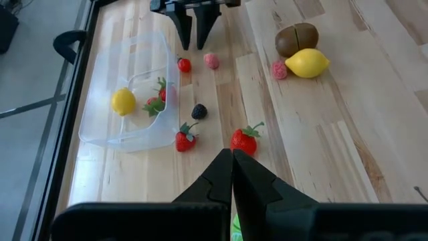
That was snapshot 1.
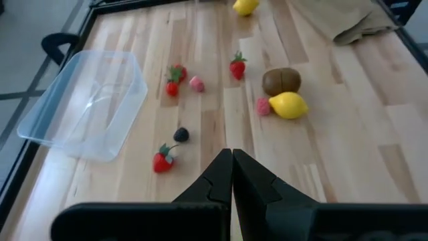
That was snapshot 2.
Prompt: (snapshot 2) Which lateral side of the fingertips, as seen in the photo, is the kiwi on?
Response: Right

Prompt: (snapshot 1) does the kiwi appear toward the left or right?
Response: Right

